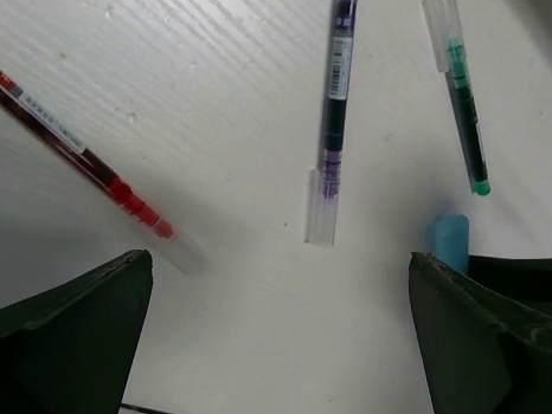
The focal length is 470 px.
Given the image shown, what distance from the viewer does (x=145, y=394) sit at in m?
0.254

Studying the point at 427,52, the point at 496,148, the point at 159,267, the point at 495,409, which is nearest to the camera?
the point at 495,409

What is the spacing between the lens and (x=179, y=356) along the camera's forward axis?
0.255m

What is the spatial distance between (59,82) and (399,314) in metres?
0.260

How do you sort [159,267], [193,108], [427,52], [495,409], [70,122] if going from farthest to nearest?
[427,52], [159,267], [193,108], [70,122], [495,409]

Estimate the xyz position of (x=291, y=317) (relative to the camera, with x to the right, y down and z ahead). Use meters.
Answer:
(0.010, 0.067, 0.283)

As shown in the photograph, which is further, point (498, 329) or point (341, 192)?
point (341, 192)

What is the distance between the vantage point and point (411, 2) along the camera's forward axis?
242 millimetres

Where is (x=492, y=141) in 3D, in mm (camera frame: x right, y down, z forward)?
(147, -45, 309)

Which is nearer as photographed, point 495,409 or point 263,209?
point 495,409

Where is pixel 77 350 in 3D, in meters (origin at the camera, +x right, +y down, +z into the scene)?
(-0.044, 0.032, 0.104)

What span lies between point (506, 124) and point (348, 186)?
0.132 metres

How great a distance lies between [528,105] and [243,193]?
216 mm

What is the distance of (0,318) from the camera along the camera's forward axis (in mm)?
91

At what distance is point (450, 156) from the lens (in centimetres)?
29.7

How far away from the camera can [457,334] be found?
10.2 cm

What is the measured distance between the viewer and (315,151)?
0.813 ft

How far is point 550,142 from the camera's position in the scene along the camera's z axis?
1.118 feet

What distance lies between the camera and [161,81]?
0.656 ft

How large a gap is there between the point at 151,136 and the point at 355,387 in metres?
0.239

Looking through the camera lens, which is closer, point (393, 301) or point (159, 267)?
point (159, 267)

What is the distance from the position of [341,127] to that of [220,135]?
63 mm

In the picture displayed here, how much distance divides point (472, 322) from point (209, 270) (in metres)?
0.168
